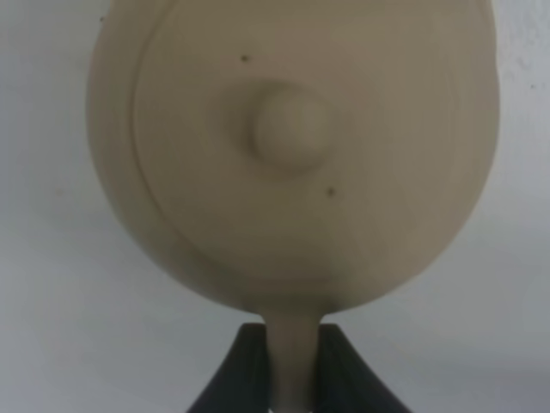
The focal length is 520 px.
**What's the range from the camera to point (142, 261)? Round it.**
approximately 0.21 m

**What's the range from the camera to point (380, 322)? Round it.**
approximately 0.23 m

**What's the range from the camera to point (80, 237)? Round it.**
approximately 0.21 m

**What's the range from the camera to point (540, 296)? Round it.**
approximately 0.23 m

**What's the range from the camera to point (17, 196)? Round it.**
approximately 0.20 m

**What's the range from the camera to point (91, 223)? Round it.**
approximately 0.20 m

